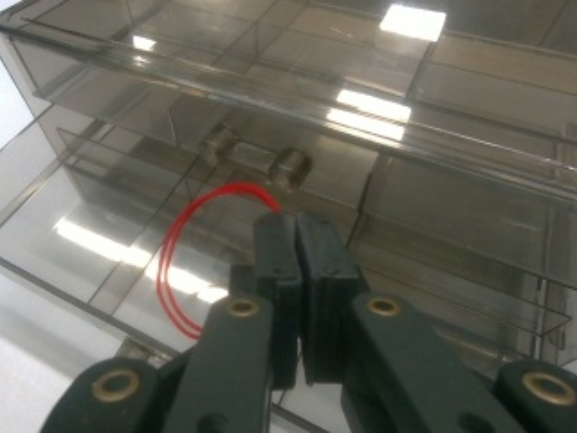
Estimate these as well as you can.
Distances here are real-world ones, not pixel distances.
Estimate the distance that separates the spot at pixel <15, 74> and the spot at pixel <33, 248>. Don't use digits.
Nine centimetres
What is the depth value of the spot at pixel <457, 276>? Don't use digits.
Twenty centimetres
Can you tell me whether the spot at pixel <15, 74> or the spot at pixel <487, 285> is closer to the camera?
The spot at pixel <15, 74>
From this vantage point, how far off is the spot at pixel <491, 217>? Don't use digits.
Eleven centimetres
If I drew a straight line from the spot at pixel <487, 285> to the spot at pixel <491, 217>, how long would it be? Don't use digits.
Ten centimetres
